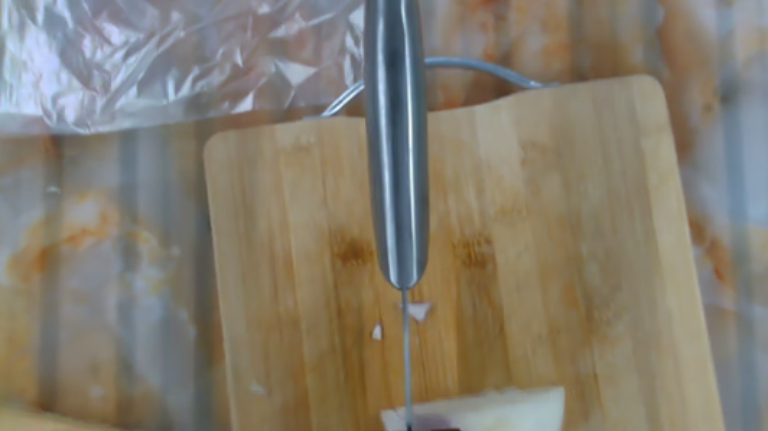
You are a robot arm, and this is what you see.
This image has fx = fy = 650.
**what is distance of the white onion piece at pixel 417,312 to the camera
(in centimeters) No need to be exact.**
32

